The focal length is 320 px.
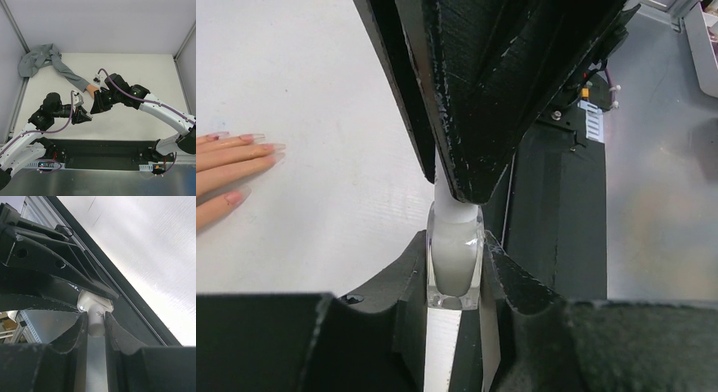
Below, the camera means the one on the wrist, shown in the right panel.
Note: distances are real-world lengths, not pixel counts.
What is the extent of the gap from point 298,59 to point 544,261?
0.394 metres

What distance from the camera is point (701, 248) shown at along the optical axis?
0.437 m

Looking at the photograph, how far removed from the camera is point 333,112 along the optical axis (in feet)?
1.265

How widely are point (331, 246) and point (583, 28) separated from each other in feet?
1.001

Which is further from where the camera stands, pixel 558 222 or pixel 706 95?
pixel 706 95

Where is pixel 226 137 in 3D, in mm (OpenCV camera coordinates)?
(-251, -68, 341)

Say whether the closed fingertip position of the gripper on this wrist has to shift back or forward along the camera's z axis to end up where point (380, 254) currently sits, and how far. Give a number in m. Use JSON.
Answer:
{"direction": "forward", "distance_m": 0.184}

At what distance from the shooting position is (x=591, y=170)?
438 mm

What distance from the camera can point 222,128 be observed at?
13.59 inches

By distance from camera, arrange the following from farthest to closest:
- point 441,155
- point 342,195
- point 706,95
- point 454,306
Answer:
1. point 706,95
2. point 342,195
3. point 454,306
4. point 441,155

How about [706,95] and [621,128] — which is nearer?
[621,128]

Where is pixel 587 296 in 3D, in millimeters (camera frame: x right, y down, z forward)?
(147, 110, 365)

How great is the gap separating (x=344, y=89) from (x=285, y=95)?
0.069 m

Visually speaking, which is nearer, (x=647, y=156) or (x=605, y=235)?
(x=605, y=235)

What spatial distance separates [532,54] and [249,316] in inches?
3.34

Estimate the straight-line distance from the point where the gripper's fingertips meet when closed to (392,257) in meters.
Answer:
0.202

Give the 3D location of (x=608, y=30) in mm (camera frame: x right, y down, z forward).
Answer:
(189, -215, 398)

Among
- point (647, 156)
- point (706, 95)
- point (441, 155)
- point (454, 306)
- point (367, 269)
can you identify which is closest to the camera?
point (441, 155)

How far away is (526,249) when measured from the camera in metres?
0.372

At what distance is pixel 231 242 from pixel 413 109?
29.2 cm

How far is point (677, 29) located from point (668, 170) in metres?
0.367

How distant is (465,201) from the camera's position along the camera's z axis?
0.108m

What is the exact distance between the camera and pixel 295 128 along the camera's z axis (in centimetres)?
36.6

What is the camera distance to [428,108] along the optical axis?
3.42 inches

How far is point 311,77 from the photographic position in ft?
1.303

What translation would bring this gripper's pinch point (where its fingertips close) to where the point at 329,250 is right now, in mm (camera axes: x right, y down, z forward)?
(-129, 34, 174)

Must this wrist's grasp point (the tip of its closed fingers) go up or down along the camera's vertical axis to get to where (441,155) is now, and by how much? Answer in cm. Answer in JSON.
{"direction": "up", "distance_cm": 3.1}
